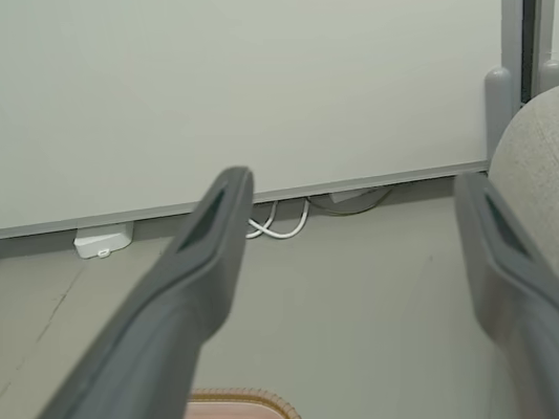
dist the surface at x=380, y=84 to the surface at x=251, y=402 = 18.7 in.
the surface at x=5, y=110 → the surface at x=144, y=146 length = 8.3 in.
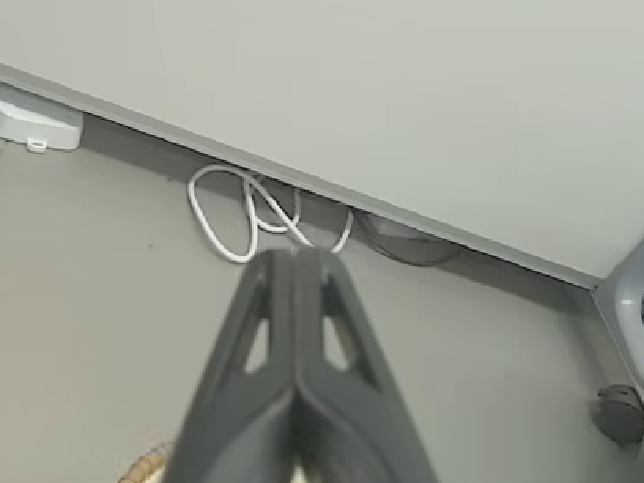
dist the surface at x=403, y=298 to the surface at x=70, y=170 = 15.8 in.
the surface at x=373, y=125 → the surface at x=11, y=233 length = 15.0 in.
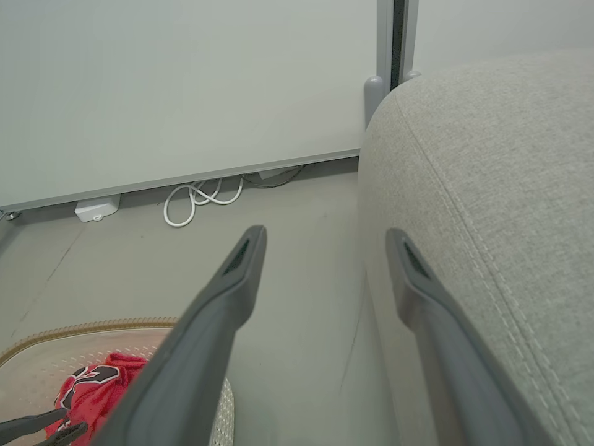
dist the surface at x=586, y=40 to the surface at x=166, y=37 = 32.2 in.
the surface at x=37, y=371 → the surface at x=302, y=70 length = 24.5 in.
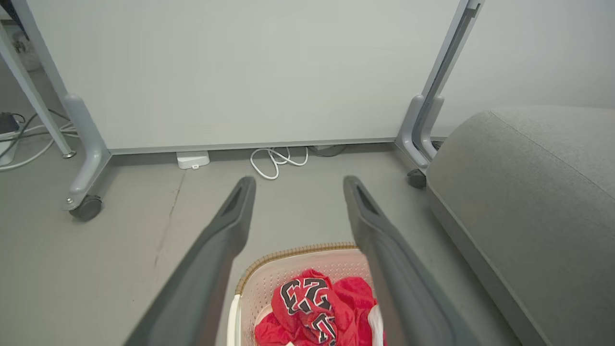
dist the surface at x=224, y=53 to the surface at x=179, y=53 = 3.9 in.
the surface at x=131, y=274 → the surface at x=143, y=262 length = 1.2 in.
